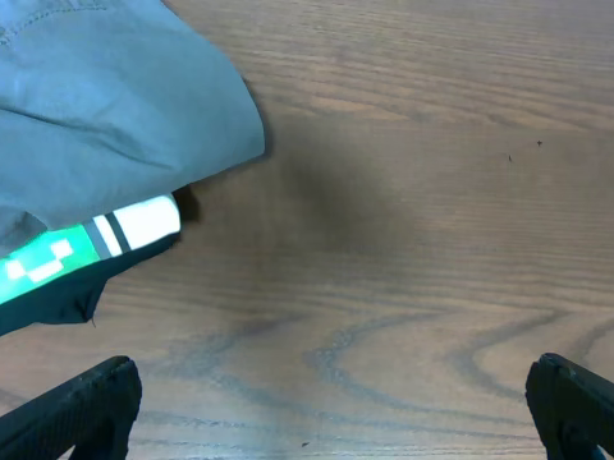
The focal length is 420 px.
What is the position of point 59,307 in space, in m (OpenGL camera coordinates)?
(-0.167, -0.052, -0.291)

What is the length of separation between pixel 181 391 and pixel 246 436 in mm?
56

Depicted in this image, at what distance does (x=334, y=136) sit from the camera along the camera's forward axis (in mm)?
376

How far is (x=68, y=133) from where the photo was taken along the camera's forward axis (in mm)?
231

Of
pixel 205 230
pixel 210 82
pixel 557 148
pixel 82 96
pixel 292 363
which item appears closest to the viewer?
pixel 82 96

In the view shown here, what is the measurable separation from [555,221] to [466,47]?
20.0cm

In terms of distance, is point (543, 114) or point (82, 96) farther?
point (543, 114)

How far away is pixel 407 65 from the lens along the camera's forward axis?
0.407m

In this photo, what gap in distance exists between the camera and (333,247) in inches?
13.47

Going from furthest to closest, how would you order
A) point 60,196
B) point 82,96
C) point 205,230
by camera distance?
1. point 205,230
2. point 82,96
3. point 60,196

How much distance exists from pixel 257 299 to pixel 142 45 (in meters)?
0.192

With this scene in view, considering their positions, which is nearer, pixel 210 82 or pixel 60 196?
pixel 60 196

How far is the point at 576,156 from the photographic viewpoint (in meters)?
0.383

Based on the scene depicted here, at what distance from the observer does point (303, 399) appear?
30.3cm

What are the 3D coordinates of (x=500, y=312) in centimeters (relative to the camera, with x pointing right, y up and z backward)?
(16.0, -6.8, -33.1)

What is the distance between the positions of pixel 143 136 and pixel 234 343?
15.9 cm

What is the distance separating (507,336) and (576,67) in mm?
303

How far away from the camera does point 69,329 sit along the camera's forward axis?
313mm

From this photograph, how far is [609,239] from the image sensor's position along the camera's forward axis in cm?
35.7

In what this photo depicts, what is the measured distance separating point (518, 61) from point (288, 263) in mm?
321

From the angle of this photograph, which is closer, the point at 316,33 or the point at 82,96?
the point at 82,96

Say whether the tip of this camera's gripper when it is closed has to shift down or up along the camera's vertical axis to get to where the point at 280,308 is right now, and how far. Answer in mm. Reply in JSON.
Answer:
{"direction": "down", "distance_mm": 27}

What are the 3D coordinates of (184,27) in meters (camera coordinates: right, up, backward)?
(-0.085, 0.142, -0.295)

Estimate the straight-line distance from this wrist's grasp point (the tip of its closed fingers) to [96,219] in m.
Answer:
0.202

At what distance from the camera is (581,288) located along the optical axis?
34.0 centimetres

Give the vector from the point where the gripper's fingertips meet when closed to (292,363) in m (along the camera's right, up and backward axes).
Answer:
(-0.016, -0.066, -0.216)

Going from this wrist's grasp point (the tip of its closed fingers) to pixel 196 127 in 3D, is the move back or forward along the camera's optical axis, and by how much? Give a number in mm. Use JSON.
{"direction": "forward", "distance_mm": 170}
